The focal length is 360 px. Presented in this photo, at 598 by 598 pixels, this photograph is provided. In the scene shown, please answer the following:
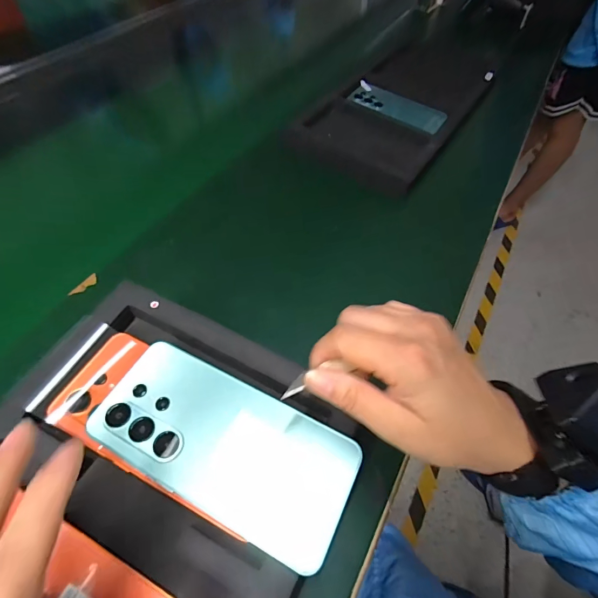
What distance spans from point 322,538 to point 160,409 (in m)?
0.131

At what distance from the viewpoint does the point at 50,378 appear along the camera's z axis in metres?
0.258

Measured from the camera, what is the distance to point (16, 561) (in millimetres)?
115

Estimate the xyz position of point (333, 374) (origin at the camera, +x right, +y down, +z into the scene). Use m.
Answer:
(0.019, 0.041, 0.193)

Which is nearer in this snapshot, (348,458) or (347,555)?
(348,458)

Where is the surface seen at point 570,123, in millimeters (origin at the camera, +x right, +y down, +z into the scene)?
(898, -581, 1174)

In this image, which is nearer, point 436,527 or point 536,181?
point 436,527

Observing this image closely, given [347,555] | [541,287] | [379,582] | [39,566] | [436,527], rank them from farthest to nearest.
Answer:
[541,287] > [436,527] > [379,582] > [347,555] > [39,566]

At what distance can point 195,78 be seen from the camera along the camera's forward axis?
1615mm

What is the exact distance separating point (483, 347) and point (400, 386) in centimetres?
124.5

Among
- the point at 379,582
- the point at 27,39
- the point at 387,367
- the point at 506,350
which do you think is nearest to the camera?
the point at 387,367

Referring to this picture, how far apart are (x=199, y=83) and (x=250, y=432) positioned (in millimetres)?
1841

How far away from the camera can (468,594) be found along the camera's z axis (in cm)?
81.6

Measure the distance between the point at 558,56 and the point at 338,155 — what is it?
0.949 metres

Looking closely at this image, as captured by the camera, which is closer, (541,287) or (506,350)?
(506,350)

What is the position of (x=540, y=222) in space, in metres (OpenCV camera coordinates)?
(1.050, -0.334, 1.544)

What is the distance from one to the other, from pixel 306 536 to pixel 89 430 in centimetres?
15.2

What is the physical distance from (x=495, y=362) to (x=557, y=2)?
1032 mm

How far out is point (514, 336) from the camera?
4.068 ft

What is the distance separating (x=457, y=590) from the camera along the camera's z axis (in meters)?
0.819

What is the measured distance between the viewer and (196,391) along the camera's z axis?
0.817ft

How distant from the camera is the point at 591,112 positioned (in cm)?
108.6

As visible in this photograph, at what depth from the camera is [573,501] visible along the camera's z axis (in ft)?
0.626
